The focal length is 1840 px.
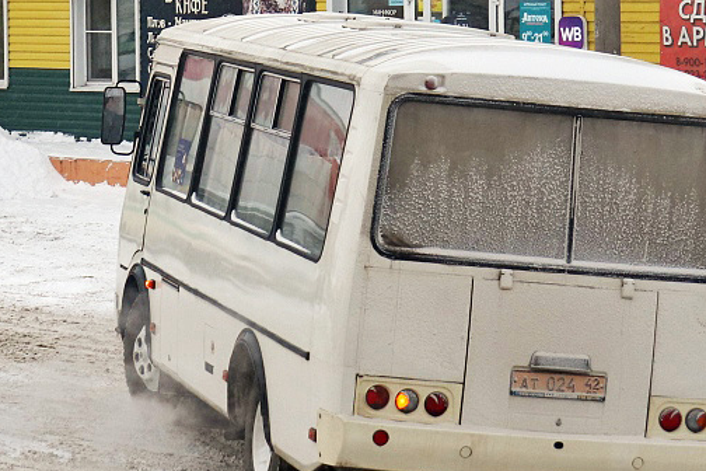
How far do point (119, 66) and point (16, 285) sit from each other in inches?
439

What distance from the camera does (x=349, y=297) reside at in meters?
8.24

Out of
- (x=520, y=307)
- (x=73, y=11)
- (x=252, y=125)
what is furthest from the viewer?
(x=73, y=11)

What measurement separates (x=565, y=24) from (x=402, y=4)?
17.5 feet

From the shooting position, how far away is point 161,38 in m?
12.5

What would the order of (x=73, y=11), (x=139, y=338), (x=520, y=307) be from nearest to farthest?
(x=520, y=307) < (x=139, y=338) < (x=73, y=11)

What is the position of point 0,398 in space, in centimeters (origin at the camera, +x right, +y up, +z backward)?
(-230, -106, -1227)

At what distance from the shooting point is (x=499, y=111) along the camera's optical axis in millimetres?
8445

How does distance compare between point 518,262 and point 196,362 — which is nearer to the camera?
point 518,262

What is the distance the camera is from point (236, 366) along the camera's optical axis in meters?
9.74

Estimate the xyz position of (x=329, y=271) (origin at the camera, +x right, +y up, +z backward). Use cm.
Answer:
(-10, -16, -840)

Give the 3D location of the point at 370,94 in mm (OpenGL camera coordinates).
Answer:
(80, 644, -8425)

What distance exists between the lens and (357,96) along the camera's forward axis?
8545 mm

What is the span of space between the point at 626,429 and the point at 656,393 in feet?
0.70

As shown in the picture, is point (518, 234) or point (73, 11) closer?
point (518, 234)

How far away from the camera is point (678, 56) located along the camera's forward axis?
21.7 meters

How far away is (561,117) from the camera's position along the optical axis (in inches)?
333

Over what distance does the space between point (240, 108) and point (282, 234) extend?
1402mm

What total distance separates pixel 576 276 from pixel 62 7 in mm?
21123

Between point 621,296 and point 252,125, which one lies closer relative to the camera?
point 621,296

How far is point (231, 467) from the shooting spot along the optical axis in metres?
10.5

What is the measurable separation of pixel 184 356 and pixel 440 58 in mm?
3150

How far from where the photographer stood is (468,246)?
8.34 metres
